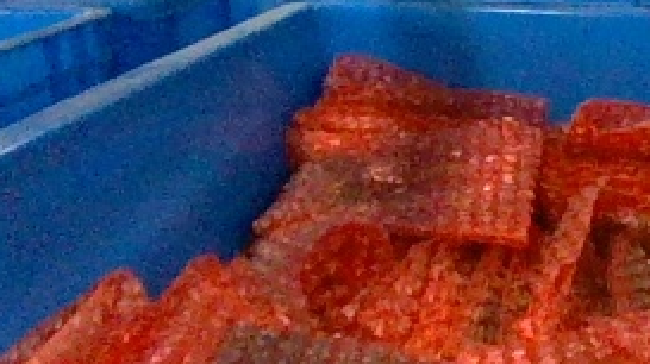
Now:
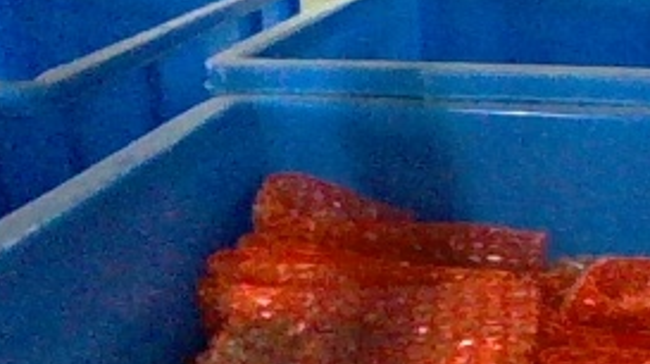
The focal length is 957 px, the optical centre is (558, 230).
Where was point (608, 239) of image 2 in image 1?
hidden
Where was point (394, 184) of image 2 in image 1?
[428, 69]
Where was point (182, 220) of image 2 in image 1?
[275, 81]
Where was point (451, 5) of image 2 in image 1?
out of view
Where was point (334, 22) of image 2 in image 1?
out of view
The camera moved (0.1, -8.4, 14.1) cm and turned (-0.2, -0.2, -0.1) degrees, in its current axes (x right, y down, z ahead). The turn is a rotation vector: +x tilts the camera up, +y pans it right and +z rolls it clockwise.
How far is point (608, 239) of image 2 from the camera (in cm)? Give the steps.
In image 1: hidden, so can't triangulate
Estimated depth ≈ 49.2 cm
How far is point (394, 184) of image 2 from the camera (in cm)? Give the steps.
In image 1: (428, 69)
Lens distortion: small
With the camera's turn undone = (428, 69) rotated by (0.2, 0.2, 0.1) degrees = (432, 65)
Shift in y = 65 - 184 = -119 px
Pixels from centre = 65 - 230 = -165 px
Depth = (focal length × move down - pixels from centre × move ahead) / shift = (957 × (-8.4) - (-165) × 14.1) / (-119) = (-8038.8 - (-2326.5)) / (-119) = -5712.3 / (-119) = 48.0 cm
